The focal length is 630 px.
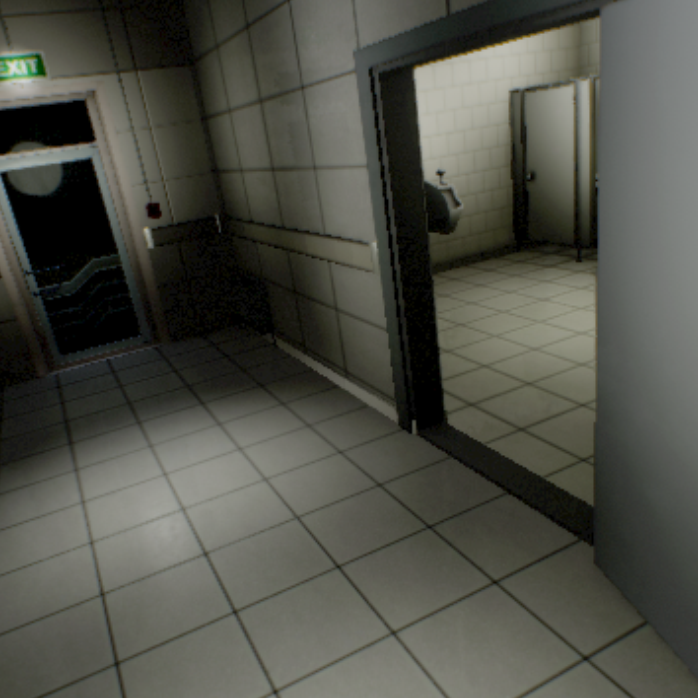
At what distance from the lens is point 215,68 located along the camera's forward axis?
18.4ft

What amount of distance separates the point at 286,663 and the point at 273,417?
236 centimetres

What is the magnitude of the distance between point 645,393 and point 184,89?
5656mm

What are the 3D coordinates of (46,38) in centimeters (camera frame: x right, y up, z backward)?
(-264, 268, -575)

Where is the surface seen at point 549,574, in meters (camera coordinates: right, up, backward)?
(0.85, -0.96, -2.59)

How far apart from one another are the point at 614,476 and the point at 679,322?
2.41 feet

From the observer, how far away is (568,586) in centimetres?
251

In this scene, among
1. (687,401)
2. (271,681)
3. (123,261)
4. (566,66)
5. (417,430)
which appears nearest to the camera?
(687,401)

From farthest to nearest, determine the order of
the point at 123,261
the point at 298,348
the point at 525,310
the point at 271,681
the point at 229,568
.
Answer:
the point at 123,261, the point at 525,310, the point at 298,348, the point at 229,568, the point at 271,681

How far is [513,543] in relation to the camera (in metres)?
2.82

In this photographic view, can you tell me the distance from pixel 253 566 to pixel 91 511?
4.16 ft

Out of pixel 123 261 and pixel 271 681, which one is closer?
pixel 271 681

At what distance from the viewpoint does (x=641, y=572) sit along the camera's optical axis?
222cm

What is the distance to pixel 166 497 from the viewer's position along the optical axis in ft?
12.0

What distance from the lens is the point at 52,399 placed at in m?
5.61

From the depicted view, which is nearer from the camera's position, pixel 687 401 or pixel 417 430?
pixel 687 401

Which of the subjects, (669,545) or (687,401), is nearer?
(687,401)

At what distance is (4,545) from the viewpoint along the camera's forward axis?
3.41m

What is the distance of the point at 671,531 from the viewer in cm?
200

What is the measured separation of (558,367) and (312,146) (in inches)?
92.6

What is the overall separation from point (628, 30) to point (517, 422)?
251 centimetres

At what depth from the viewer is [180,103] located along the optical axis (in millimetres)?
6344

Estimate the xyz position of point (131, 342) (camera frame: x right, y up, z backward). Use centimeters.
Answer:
(-232, 4, -675)
